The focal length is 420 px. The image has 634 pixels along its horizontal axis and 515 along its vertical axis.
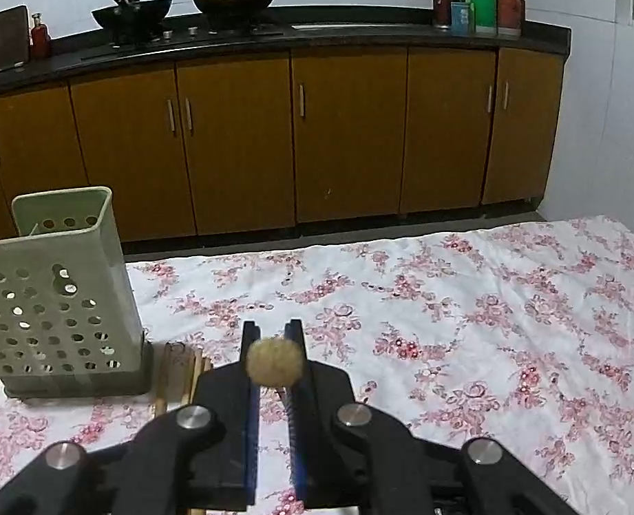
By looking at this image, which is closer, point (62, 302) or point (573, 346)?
point (62, 302)

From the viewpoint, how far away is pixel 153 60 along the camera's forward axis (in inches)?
47.15

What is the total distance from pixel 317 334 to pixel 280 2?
5.855 ft

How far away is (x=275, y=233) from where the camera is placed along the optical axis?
1.690m

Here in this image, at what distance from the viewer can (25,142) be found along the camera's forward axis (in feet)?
4.021

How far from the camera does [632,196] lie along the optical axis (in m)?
1.251

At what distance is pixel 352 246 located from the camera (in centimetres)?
47.2

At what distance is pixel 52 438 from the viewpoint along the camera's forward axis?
242 millimetres

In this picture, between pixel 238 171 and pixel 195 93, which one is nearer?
pixel 195 93

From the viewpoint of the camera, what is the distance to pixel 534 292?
398 millimetres

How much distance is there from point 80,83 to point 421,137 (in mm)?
1253

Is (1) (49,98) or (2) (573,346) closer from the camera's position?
(2) (573,346)

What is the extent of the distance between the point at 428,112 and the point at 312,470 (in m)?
1.581

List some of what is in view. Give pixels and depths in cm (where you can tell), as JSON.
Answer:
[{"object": "table stand brown kitchen cabinets", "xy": [240, 140], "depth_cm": 141.4}, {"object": "chopstick seen end-on", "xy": [275, 362]}]

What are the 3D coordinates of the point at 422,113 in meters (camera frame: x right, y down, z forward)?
(0.401, -0.528, 1.480)

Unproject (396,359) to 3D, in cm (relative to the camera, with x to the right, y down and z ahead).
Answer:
(6.5, 8.2, 33.0)

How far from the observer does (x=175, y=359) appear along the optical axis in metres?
0.323

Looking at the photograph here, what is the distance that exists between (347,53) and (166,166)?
74.9cm
